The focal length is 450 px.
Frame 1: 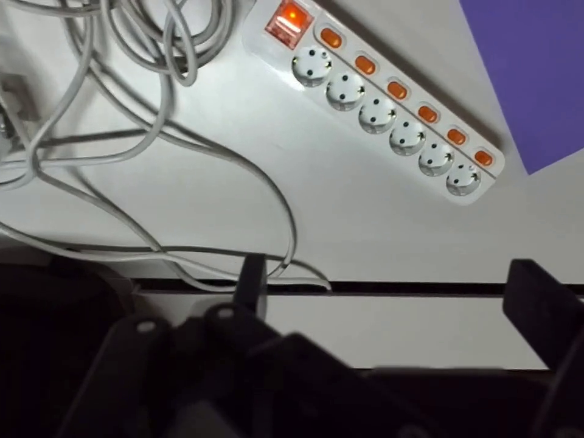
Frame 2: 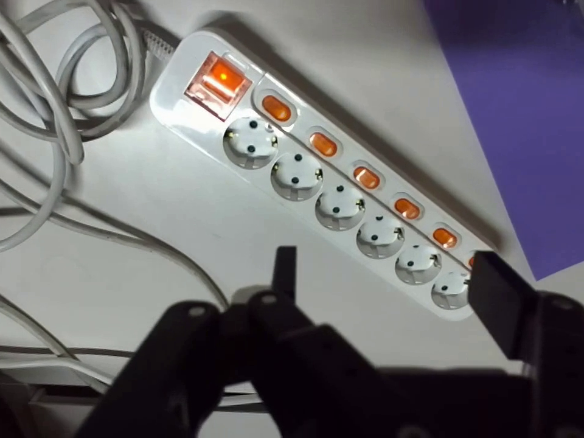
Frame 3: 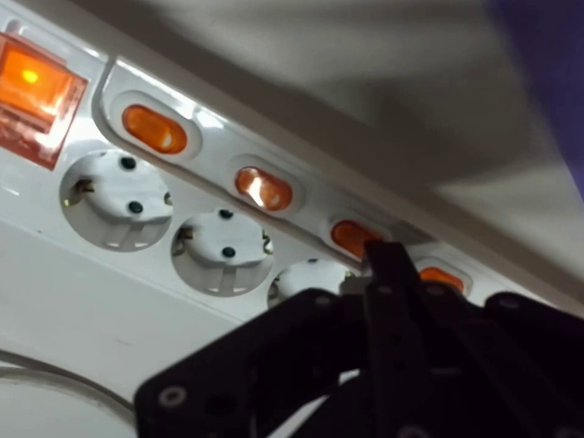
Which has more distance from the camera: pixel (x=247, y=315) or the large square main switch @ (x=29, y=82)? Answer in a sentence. Pixel (x=247, y=315), it's more distant.
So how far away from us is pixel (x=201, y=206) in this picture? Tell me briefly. Roughly 163 mm.
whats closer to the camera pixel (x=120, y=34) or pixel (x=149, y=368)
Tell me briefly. Going with pixel (x=120, y=34).
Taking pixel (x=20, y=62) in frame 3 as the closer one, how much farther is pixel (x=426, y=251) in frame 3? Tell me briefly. 36 mm.
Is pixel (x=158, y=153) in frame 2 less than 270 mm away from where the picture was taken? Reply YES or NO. NO
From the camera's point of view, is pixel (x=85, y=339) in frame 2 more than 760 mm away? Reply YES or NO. NO
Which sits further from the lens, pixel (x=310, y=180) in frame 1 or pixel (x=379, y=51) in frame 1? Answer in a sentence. Pixel (x=310, y=180) in frame 1 lies farther out.
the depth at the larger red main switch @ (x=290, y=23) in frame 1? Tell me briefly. About 414 mm from the camera.
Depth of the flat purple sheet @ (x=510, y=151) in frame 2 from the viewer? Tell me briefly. 358 mm or so.
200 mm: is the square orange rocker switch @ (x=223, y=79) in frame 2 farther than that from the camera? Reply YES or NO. YES
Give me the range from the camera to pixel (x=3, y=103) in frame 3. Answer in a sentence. The camera is 145 mm from pixel (x=3, y=103) in frame 3.
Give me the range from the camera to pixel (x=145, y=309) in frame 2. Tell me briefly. 436 mm from the camera.
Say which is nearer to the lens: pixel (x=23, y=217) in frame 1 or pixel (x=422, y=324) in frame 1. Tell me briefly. Pixel (x=23, y=217) in frame 1, I think.
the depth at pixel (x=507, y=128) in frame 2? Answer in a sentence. Pixel (x=507, y=128) in frame 2 sits about 349 mm away.
